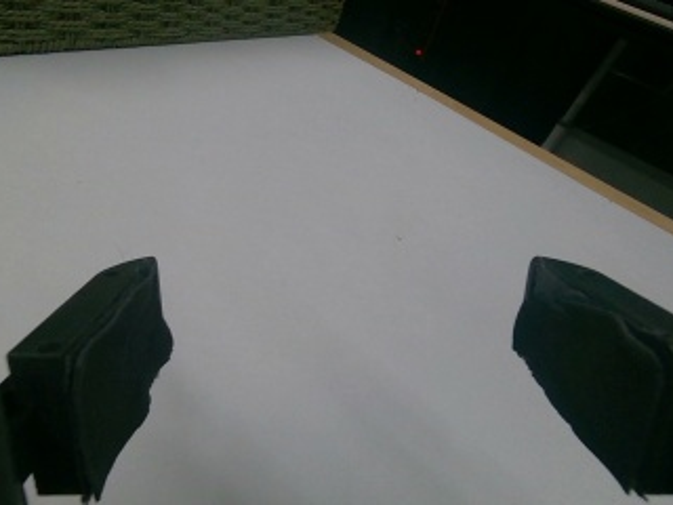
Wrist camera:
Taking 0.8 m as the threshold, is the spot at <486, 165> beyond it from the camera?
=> No.
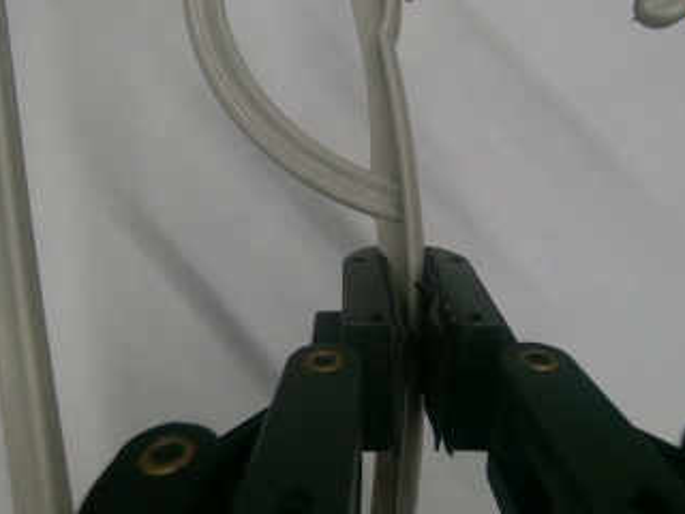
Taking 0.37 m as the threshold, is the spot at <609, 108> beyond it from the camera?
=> No.
